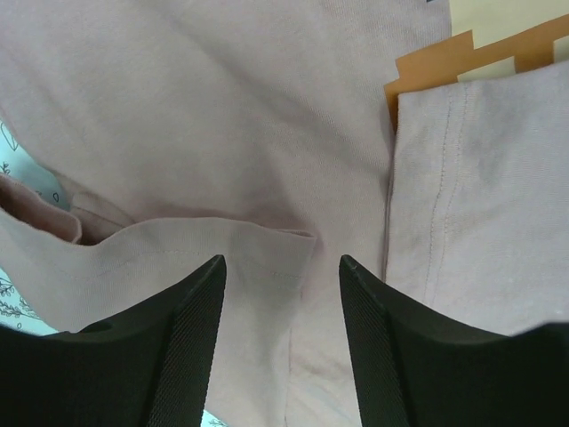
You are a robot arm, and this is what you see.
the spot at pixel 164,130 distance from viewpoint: 140 millimeters.
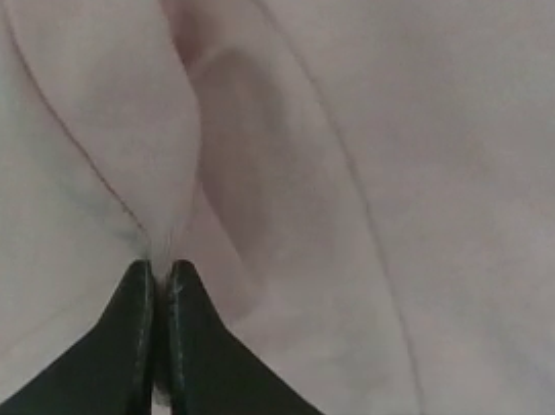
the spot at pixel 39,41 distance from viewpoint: 152 millimeters.
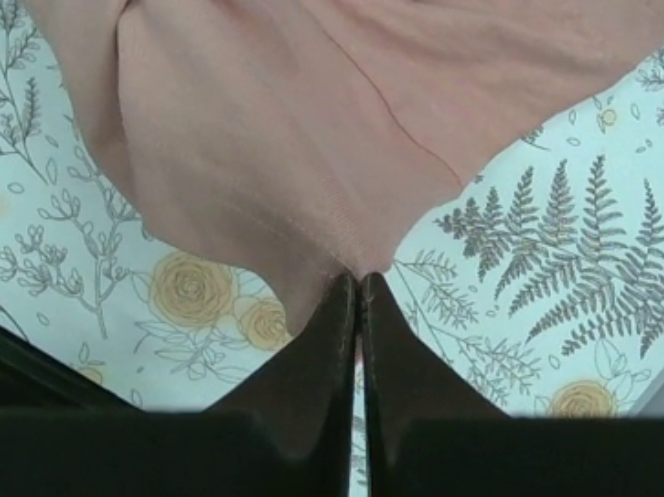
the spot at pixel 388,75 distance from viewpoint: 322 millimeters.
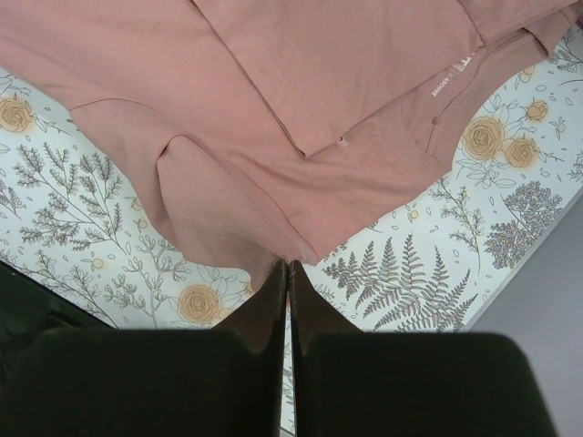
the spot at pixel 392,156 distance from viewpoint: 320 millimeters.
